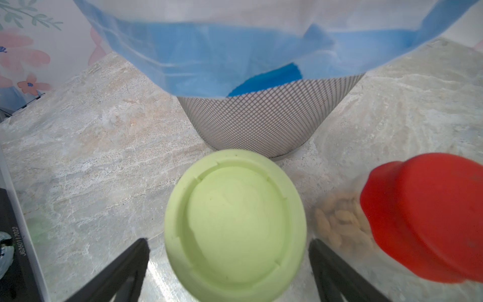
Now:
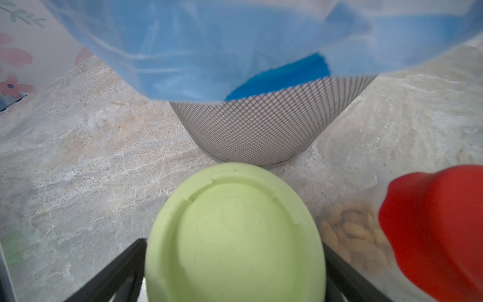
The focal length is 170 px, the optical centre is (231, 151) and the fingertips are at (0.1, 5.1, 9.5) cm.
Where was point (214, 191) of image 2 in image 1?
[219, 173]
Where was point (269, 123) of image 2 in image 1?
[266, 118]
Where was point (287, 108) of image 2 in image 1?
[281, 104]
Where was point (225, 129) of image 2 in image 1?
[228, 122]
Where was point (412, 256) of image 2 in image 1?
[385, 231]
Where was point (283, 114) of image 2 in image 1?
[278, 109]
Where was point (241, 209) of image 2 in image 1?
[240, 186]
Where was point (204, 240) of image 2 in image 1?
[210, 209]
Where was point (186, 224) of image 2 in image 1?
[196, 198]
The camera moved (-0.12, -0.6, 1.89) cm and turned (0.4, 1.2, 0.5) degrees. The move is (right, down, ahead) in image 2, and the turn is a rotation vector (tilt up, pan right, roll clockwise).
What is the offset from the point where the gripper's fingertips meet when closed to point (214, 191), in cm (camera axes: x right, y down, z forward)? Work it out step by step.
In image 1: (219, 173)
Lens distortion: small
With the camera's turn undone = (219, 173) rotated by (-0.4, -1.2, -0.5) degrees = (216, 174)
Disparity in y = 174 - 191 = -17 px
Pixels from centre = 174 - 151 = 23 px
Depth = (focal length × move down - pixels from centre × move ahead) / disparity = (170 × (-0.6) - 23 × 1.89) / (-17) = (-102 - 43.47) / (-17) = -145.47 / (-17) = 8.6 cm
Right of the camera = (x - centre x) × depth / focal length = (214 - 231) × 8.6 / 170 = -0.9 cm
Down from the camera = (y - centre y) × depth / focal length = (191 - 151) × 8.6 / 170 = 2.0 cm
From the fingertips = (right, down, depth) - fingertips = (-0.9, 2.0, 8.6) - (0.1, 5.1, 9.5) = (-1.0, -3.1, -0.9) cm
Between the fingers? no
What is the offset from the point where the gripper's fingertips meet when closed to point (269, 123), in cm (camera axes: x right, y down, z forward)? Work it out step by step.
In image 1: (266, 118)
Lens distortion: small
With the camera's turn undone = (266, 118) rotated by (-0.4, -1.2, -0.5) degrees = (262, 119)
Disparity in x = 262 - 269 = -7 px, too small to triangulate
Depth ≈ 12.3 cm
Right of the camera = (x - centre x) × depth / focal length = (269 - 231) × 12.3 / 170 = 2.7 cm
Down from the camera = (y - centre y) × depth / focal length = (123 - 151) × 12.3 / 170 = -2.0 cm
From the fingertips = (right, down, depth) - fingertips = (2.7, -2.0, 12.3) - (0.1, 5.1, 9.5) = (2.6, -7.1, 2.8) cm
Between the fingers? no
